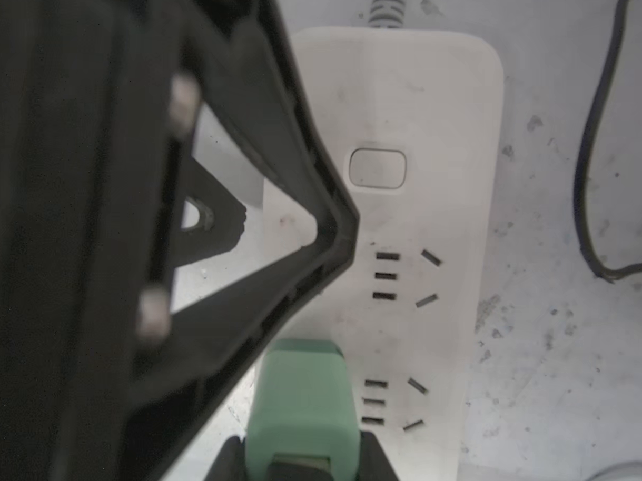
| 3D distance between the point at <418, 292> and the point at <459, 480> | 8cm |
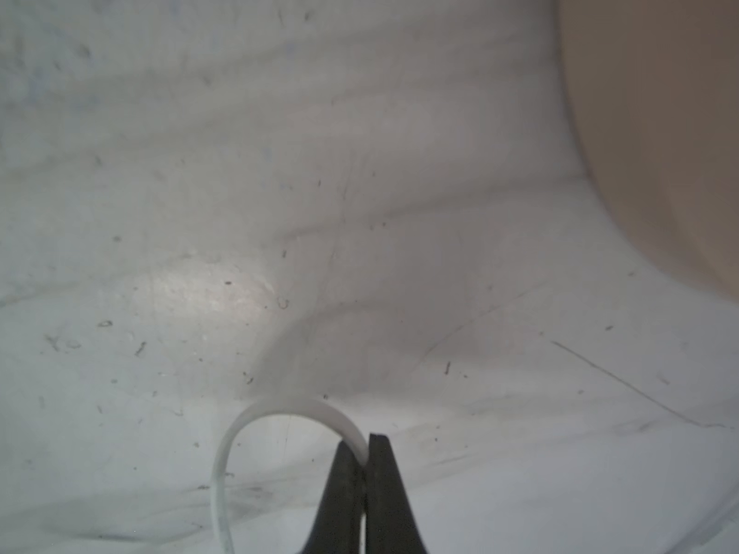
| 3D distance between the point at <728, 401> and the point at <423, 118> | 16cm |
